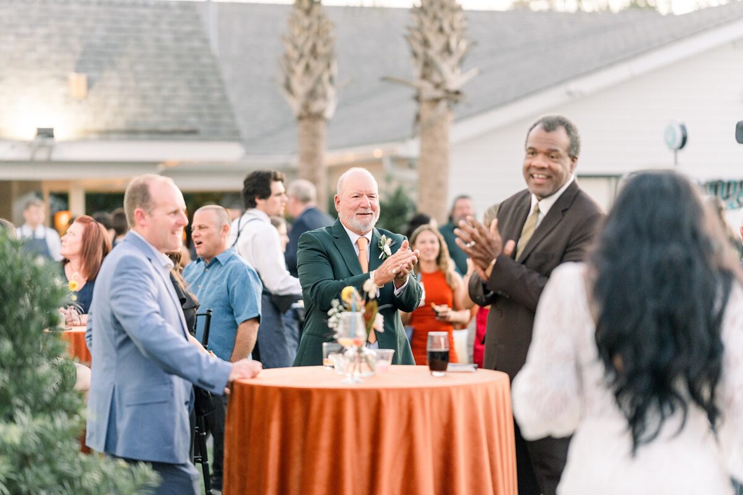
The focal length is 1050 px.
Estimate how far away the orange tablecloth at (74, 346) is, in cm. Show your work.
Edges: (81, 326), (88, 366)
True size ≈ 32.0 cm
Size in the image = sqrt((88 - 81)^2 + (366 - 326)^2) = 41 px
Depth = focal length * true size / size in the image = 1050 * 32.0 / 41 = 819.5 cm
